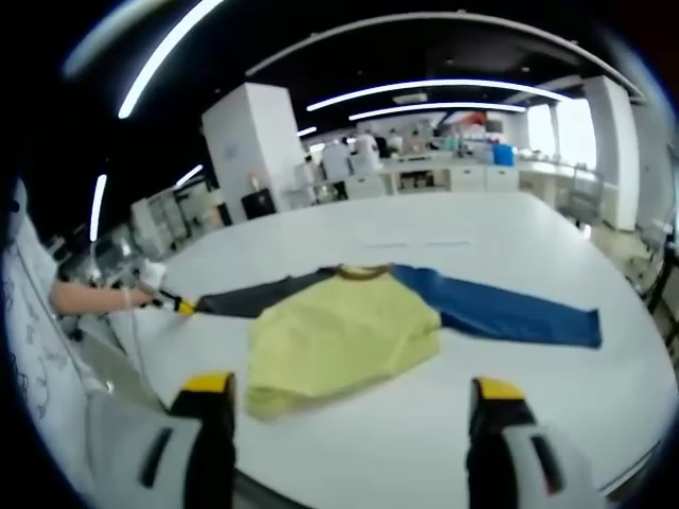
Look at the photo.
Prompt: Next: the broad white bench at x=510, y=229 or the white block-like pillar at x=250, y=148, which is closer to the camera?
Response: the broad white bench

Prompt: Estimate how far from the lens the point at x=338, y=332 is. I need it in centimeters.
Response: approximately 34.5 cm

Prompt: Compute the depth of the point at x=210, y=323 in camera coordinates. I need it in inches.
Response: approximately 17.9 in

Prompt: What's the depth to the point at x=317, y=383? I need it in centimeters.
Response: approximately 26.0 cm

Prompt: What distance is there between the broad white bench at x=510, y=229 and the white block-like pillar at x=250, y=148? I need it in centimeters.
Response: approximately 299.5 cm

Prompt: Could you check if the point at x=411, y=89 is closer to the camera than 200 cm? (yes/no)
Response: no

